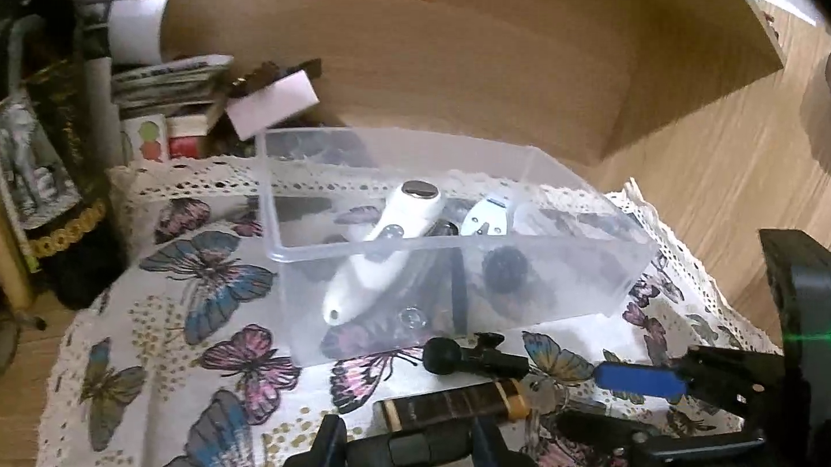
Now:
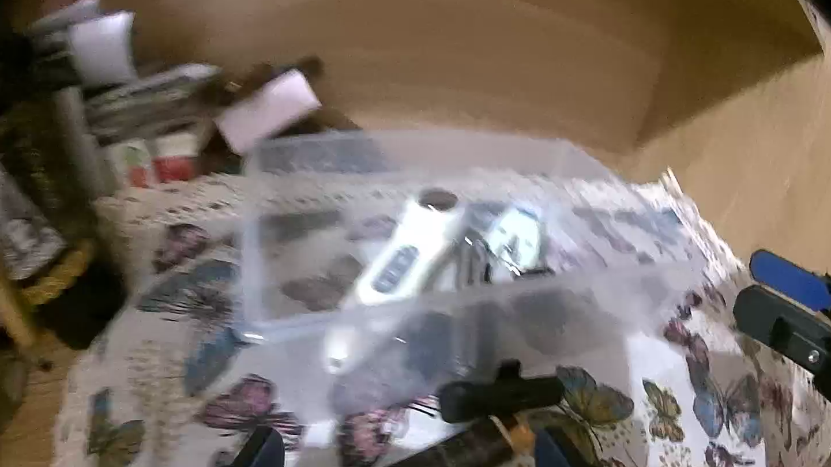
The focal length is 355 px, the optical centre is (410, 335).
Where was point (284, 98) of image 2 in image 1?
[287, 93]
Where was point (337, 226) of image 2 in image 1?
[327, 211]
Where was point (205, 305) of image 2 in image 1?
[207, 268]
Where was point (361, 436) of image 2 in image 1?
[352, 378]
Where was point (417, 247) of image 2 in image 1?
[402, 226]
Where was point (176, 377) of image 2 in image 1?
[177, 328]
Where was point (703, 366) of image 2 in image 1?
[660, 345]
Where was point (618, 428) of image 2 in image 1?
[581, 386]
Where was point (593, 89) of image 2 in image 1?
[564, 103]
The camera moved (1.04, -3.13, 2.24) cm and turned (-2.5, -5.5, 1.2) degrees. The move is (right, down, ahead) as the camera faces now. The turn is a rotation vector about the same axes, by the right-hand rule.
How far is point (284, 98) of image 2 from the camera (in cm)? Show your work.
In image 1: (287, 93)
Lens distortion: too large to triangulate
Estimated depth ≈ 20.0 cm
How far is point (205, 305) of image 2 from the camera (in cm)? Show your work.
In image 1: (207, 268)
Lens distortion: too large to triangulate
Estimated depth ≈ 18.3 cm
